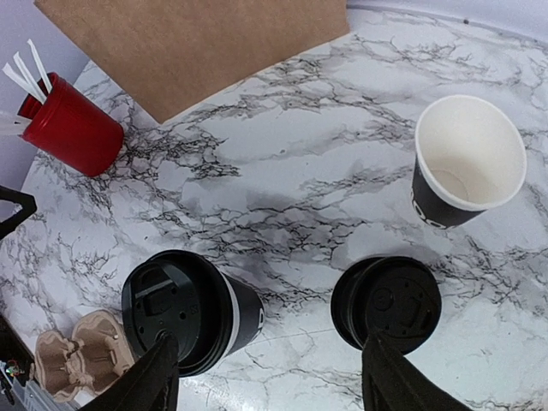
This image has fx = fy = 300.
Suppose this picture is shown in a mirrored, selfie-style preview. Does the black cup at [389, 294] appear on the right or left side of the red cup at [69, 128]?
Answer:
left
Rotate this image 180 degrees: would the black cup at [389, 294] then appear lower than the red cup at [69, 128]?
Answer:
no
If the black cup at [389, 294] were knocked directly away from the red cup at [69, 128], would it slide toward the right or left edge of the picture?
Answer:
right
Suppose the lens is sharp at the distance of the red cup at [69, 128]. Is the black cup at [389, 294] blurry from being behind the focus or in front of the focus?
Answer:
in front of the focus
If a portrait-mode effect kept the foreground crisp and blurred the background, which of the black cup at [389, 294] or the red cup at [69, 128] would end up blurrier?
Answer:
the red cup
